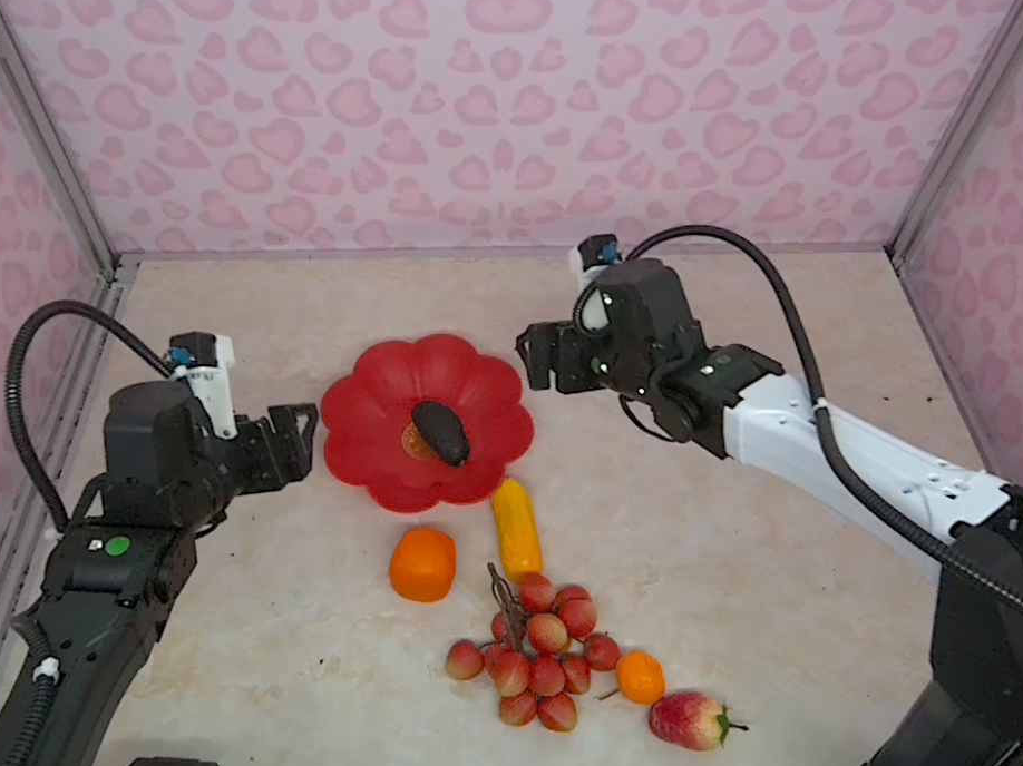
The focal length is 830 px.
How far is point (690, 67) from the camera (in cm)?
104.4
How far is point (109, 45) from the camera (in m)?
1.008
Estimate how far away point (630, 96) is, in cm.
107.8
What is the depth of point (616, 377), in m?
0.736
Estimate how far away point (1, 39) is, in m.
0.962
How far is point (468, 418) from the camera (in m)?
1.039
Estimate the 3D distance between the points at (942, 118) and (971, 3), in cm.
16.5
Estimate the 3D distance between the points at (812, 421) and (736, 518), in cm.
44.3
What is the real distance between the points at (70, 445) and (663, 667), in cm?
75.6
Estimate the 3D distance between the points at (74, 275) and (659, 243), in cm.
86.6
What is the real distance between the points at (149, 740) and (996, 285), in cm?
112.9
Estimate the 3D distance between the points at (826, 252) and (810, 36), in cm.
35.2
